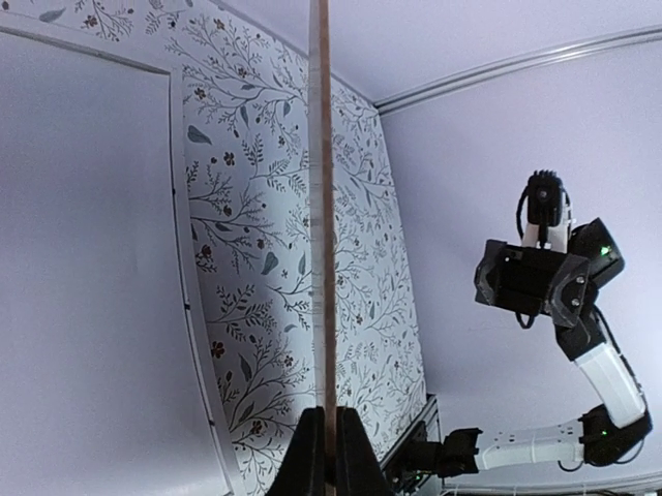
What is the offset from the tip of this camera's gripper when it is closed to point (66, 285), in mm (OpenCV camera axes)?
(-186, -22, 109)

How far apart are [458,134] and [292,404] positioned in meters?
0.682

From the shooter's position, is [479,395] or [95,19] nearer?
[95,19]

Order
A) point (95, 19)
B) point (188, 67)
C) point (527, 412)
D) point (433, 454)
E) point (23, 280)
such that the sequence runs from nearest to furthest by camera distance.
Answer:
point (23, 280), point (95, 19), point (188, 67), point (433, 454), point (527, 412)

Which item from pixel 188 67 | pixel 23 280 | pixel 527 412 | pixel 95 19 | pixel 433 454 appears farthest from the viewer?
pixel 527 412

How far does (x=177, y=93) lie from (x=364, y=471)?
1.176 ft

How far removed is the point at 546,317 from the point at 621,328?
18.2cm

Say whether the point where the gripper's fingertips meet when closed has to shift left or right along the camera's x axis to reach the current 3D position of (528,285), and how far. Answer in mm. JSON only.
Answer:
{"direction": "right", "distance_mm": 202}

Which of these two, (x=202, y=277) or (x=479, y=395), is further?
(x=479, y=395)

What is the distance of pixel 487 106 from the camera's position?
0.725 m

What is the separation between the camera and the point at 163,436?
23.8 centimetres

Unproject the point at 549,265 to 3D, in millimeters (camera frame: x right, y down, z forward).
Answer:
(217, 21, 298)

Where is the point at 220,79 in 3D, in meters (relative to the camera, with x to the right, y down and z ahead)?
(-0.126, -0.194, 0.373)

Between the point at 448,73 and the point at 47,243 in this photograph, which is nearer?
the point at 47,243

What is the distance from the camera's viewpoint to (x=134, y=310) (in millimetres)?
247

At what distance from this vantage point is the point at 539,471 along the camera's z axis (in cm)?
62.7

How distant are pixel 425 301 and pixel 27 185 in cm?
78.1

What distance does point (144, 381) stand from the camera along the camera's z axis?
239 mm

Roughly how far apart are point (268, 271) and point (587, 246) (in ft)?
1.206

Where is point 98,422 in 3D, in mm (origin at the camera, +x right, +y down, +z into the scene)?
(-167, 131, 197)

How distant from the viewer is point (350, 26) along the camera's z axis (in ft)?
1.726

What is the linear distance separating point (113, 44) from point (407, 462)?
772mm

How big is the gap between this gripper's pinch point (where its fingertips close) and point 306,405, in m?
0.337

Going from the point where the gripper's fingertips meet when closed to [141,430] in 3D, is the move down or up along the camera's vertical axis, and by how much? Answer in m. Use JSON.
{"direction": "down", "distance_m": 0.095}

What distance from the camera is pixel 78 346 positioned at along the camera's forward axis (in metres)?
0.200

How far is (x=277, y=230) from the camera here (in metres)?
0.417

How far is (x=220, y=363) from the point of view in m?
0.308
